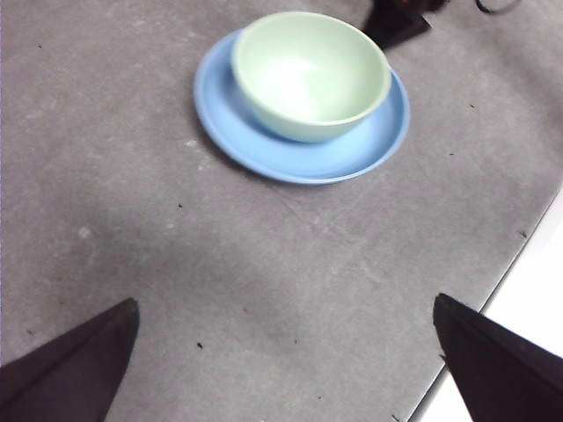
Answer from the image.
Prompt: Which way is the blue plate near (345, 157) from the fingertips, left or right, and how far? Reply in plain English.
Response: 6 cm right to line up with the blue plate.

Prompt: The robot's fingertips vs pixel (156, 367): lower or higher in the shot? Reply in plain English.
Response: In the shot, the robot's fingertips appear higher than pixel (156, 367).

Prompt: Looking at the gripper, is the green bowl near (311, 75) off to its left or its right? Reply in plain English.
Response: Pretty sure it's right.

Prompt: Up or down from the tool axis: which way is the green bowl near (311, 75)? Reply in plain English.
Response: In the gripper frame, the vertical direction toward the green bowl near (311, 75) is up.

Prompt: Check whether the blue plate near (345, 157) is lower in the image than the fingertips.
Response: No.

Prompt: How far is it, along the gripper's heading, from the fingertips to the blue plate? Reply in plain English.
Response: I'd say 29 cm.

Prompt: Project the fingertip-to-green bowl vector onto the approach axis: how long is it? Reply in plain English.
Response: Still 34 cm.

